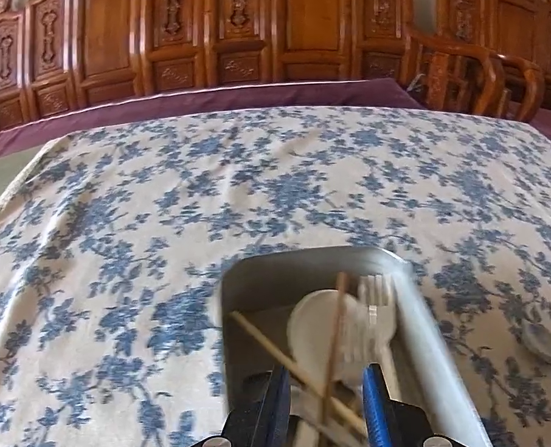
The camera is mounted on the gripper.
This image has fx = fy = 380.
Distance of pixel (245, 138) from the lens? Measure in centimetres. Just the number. 54.3
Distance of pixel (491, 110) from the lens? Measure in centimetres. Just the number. 74.6
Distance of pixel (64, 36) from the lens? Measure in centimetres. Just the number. 109.3
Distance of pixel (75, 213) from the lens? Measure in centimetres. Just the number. 40.3
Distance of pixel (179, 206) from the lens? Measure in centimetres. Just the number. 40.1
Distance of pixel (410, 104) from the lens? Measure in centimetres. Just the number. 101.8
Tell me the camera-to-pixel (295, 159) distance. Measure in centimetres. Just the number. 48.1
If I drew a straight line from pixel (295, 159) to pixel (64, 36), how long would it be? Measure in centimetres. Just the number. 119.6
